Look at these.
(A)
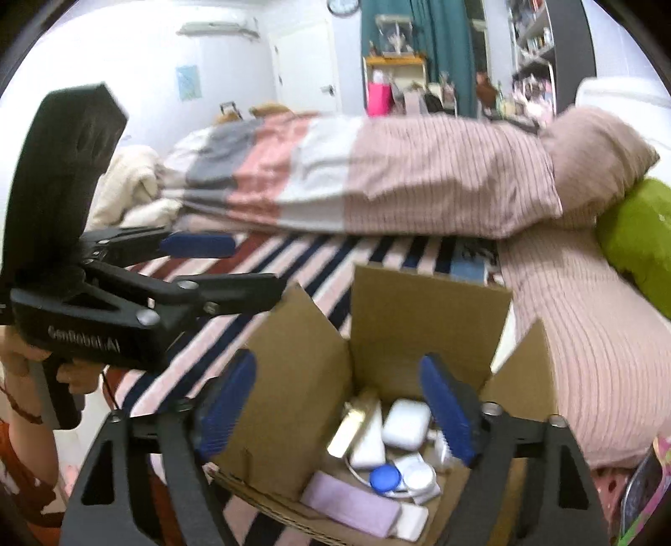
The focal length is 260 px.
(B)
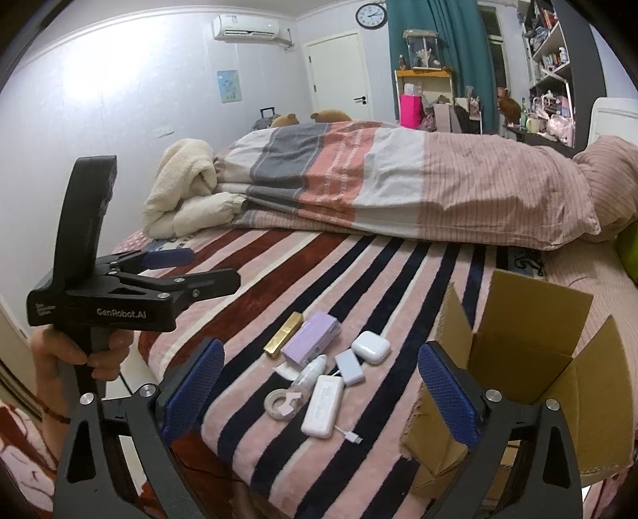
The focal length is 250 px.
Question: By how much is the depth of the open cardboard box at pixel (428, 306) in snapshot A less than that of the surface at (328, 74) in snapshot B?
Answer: 2373 mm

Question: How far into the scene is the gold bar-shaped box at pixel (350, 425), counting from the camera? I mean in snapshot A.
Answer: 226 mm

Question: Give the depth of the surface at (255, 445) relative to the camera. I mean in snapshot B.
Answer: 240 mm

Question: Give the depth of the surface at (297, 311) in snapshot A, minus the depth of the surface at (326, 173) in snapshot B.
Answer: -420 mm

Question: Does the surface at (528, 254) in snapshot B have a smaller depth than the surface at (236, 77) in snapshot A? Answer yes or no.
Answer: Yes

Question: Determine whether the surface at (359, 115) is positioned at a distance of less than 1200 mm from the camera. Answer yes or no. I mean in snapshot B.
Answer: No

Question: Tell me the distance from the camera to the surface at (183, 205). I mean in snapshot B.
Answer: 738 mm

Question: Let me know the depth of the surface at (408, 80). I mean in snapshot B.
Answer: 1967 mm

